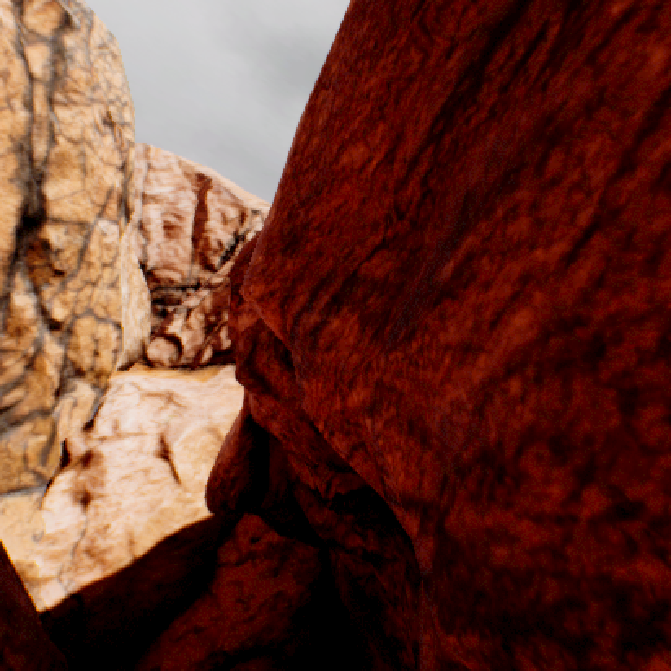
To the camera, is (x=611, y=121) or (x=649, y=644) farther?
(x=611, y=121)

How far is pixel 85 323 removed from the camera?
2125 cm

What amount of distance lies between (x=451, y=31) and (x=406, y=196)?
95 cm

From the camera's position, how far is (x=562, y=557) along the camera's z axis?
166 centimetres

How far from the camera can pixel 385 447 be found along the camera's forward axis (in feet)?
9.48

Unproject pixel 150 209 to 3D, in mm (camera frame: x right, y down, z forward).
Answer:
(-13684, -9692, 39910)

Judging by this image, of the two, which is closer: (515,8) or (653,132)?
(653,132)

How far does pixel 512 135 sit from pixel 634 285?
951mm

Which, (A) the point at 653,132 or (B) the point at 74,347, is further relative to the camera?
(B) the point at 74,347

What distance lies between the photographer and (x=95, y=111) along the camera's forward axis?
20.5 metres

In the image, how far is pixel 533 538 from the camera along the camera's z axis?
1.75 metres

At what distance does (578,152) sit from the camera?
180cm

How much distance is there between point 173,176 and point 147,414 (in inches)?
1014

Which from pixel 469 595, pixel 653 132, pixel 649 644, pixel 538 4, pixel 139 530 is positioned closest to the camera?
pixel 649 644

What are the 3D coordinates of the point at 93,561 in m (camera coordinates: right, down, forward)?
(-7.63, 7.07, 18.80)

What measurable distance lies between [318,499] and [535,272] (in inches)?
340

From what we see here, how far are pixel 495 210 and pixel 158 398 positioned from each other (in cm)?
2231

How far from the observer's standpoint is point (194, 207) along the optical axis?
3941cm

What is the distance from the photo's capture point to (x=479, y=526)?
1.98 metres

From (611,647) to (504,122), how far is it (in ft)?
6.47

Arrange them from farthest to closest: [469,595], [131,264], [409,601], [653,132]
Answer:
1. [131,264]
2. [409,601]
3. [469,595]
4. [653,132]

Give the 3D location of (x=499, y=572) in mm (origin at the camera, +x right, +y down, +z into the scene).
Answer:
(588, 824, 1908)

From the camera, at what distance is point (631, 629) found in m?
1.49
